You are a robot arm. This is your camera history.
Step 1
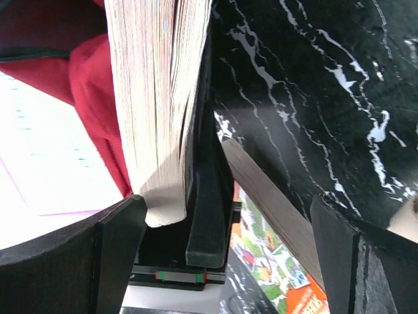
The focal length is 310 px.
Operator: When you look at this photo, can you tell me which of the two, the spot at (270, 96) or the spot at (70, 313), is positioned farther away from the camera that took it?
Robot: spot at (270, 96)
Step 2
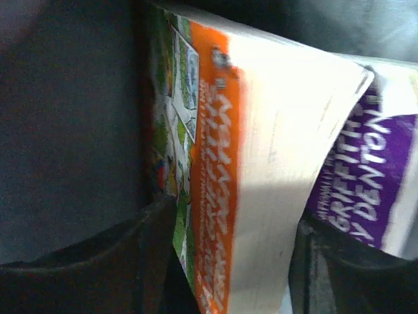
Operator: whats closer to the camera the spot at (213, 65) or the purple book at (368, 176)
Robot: spot at (213, 65)
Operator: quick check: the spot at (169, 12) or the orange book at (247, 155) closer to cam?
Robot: orange book at (247, 155)
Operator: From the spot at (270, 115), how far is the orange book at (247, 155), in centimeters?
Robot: 1.3
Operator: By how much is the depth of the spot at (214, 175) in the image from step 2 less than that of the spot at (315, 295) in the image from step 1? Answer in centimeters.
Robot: 13.7
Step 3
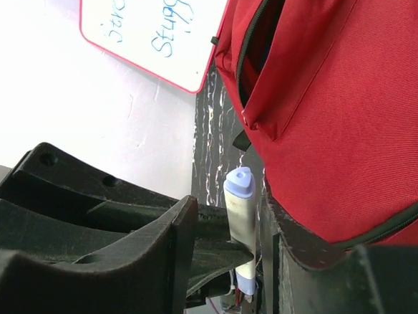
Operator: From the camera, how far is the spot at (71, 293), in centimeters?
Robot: 4.7
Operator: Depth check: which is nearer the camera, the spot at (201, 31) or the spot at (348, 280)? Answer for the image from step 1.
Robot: spot at (348, 280)
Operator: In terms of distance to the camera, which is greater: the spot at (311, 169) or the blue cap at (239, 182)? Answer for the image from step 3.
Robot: spot at (311, 169)
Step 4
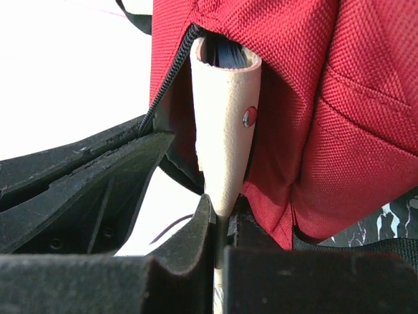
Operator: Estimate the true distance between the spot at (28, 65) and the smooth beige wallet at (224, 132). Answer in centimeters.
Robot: 71.6
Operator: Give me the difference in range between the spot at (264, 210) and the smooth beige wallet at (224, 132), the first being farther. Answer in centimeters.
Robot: 6.6
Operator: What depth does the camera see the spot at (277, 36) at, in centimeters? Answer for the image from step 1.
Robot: 21.6
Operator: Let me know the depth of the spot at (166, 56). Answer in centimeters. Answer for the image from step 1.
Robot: 11.8
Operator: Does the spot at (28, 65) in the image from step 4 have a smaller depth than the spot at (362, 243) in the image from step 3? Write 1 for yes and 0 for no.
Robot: 0
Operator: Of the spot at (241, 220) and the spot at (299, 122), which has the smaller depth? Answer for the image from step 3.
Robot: spot at (241, 220)
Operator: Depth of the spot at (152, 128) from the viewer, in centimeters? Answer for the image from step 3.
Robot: 80.0
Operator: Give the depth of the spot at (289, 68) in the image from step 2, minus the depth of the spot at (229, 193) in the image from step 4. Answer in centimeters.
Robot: -2.9
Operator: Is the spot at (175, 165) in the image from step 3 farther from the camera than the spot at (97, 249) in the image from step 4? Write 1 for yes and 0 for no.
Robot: 1
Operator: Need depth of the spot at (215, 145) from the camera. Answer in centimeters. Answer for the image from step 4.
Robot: 10.3
